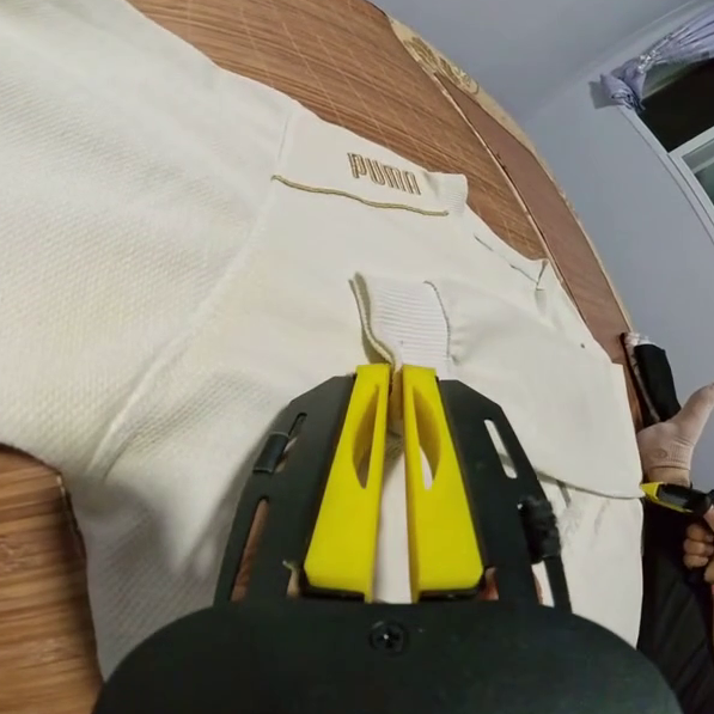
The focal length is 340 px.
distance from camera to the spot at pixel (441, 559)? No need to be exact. I'd estimate 61 mm.
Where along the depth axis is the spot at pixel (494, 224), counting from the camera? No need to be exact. Approximately 404 mm.
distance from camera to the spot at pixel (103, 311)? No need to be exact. About 108 mm.
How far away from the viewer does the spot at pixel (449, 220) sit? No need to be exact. 317 mm, roughly.
